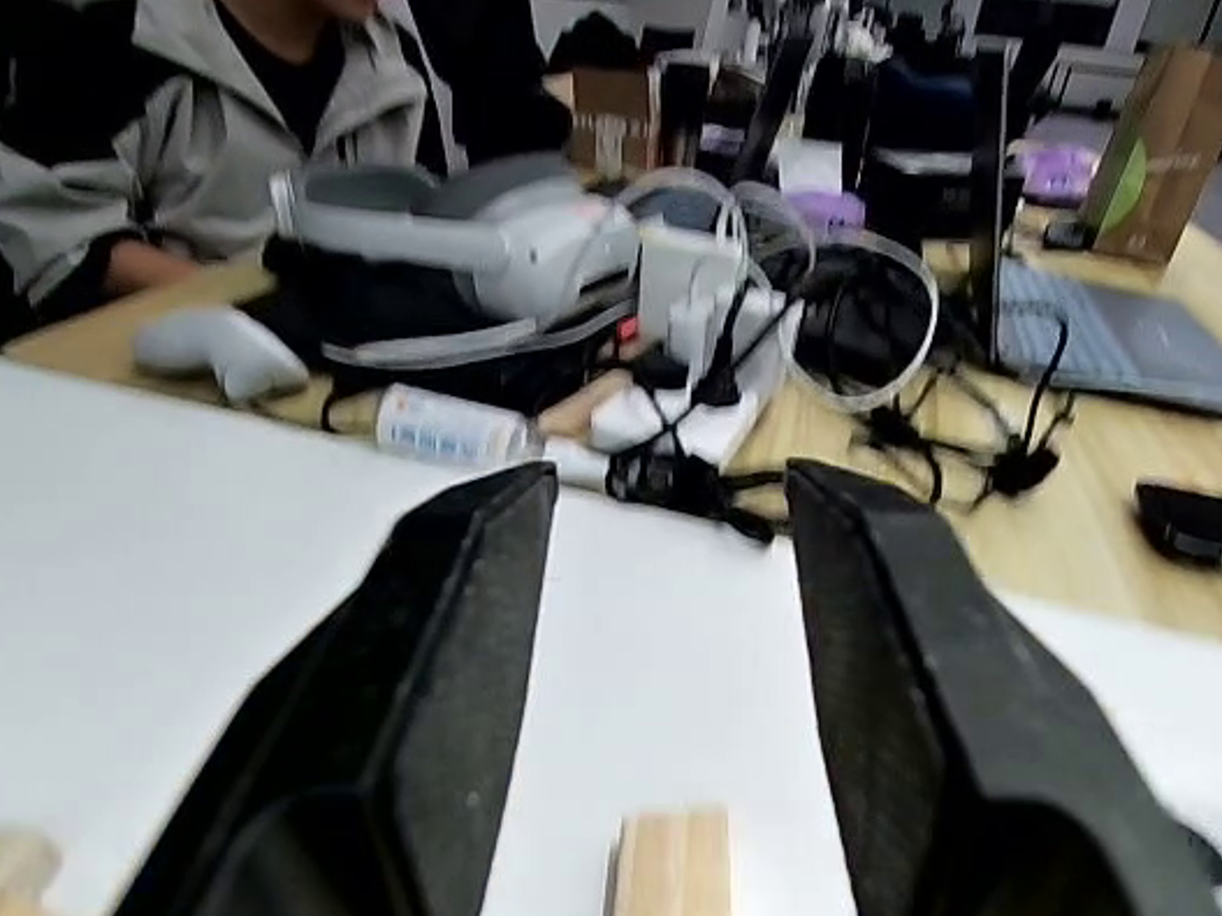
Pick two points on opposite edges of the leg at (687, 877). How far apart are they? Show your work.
True size ≈ 3.8 cm
Edge pixels: (611, 877), (731, 877)
Size in the image = 731 − 611 = 120 px
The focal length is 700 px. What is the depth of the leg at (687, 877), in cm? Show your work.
Depth = focal length × true size ÷ size in the image = 700 × 3.8 ÷ 120 = 22.2 cm
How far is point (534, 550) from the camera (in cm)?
9.0
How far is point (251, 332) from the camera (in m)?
0.46
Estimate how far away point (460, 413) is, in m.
0.42
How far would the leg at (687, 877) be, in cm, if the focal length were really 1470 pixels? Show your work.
Depth = focal length × true size ÷ size in the image = 1470 × 3.8 ÷ 120 = 46.5 cm
